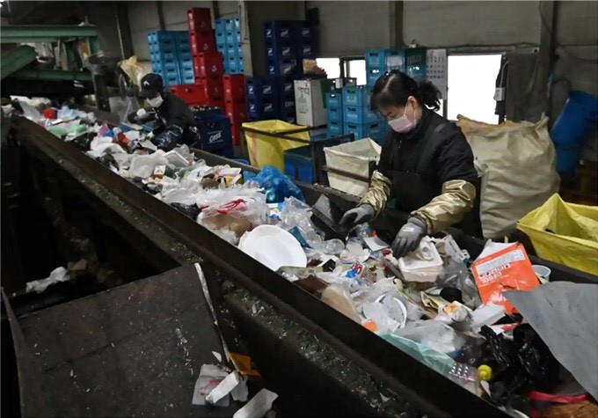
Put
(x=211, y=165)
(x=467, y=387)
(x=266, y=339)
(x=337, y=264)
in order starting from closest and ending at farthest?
(x=467, y=387)
(x=266, y=339)
(x=337, y=264)
(x=211, y=165)

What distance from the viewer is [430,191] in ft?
7.29

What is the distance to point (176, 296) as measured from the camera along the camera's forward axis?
148 centimetres

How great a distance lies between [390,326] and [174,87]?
7.02 metres

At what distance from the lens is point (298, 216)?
2.15m

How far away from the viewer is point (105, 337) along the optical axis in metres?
1.32

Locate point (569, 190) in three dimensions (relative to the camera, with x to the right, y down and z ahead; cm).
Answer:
(251, -17, 445)

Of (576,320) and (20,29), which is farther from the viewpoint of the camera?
(20,29)

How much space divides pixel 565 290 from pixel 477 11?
16.0ft

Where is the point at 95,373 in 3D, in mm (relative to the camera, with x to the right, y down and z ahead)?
(-535, 432, 1258)

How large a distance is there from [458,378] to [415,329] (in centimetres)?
18

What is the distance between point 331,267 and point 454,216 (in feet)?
1.86

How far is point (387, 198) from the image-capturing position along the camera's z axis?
7.59 feet

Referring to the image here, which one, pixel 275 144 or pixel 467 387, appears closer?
pixel 467 387

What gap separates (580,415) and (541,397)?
0.09 meters

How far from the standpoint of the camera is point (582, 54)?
176 inches

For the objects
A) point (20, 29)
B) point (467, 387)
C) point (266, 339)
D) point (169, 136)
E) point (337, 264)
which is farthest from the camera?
point (20, 29)

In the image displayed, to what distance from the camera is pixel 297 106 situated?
707 centimetres

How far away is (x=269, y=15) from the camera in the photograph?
7297 millimetres

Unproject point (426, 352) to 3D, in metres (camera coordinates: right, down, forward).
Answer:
(0.31, 0.35, 1.16)

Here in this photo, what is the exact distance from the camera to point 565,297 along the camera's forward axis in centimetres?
117

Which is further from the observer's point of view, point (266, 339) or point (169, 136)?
point (169, 136)

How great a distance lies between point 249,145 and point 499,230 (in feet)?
8.90
